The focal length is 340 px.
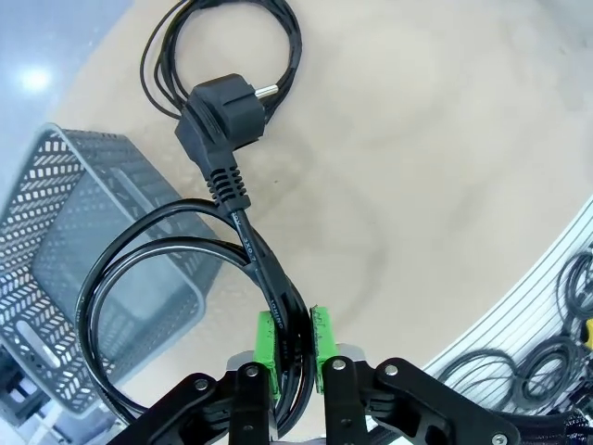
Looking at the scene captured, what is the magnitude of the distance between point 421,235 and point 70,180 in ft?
1.40

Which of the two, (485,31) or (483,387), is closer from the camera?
(485,31)

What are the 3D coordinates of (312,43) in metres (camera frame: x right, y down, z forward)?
(0.017, -0.194, 0.319)

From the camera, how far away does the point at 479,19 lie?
29.8 centimetres

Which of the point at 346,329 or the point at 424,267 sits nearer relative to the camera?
the point at 424,267

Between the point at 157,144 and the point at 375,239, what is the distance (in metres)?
0.27

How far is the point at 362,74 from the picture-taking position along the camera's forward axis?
32.6cm

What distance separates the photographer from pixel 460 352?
583mm

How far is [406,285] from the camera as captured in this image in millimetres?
387

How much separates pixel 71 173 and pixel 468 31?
49.0cm

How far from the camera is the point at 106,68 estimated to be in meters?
0.33

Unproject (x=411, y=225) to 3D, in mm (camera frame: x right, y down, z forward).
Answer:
(132, -1, 367)

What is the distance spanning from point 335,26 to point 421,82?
0.11 m

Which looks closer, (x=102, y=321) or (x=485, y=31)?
(x=485, y=31)

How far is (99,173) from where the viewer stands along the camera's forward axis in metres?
0.24

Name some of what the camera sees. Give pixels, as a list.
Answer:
- held cable [222, 185]

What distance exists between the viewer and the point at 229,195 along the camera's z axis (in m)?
0.14

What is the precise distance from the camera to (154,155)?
357 millimetres
